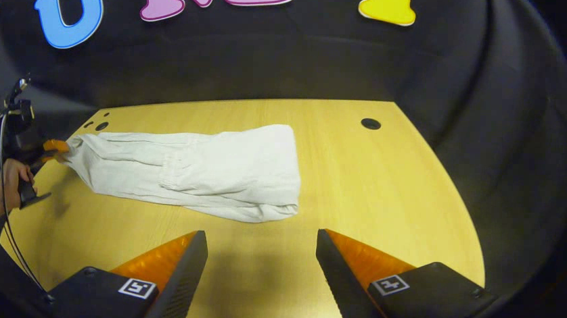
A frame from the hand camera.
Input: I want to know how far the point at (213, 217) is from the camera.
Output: 0.348 meters
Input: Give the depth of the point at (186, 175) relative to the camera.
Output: 0.381 meters
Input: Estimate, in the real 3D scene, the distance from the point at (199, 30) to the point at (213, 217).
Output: 0.485 meters
